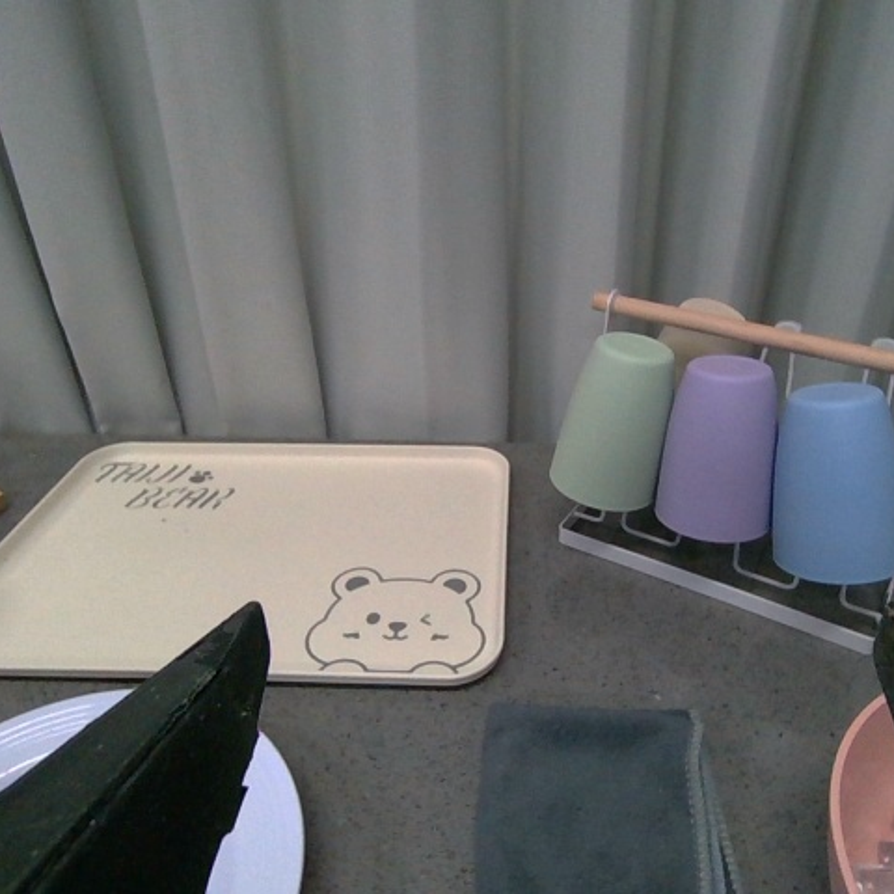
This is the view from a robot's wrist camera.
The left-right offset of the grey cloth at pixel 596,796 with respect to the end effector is 43 millimeters to the right.
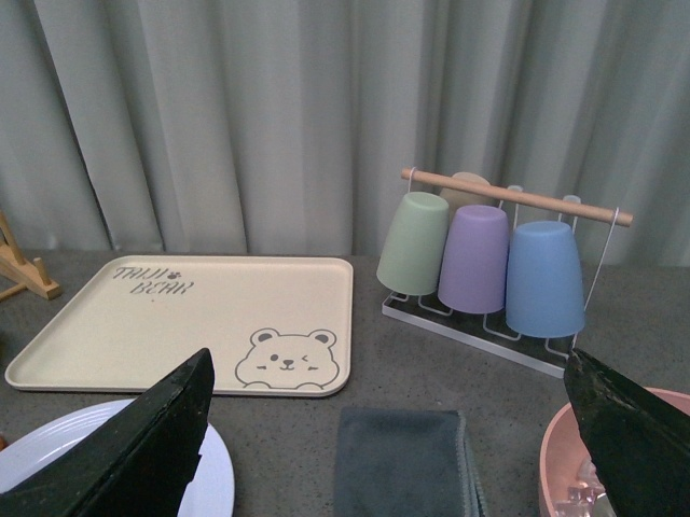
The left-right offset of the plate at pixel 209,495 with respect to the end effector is 117 millimeters to the left.
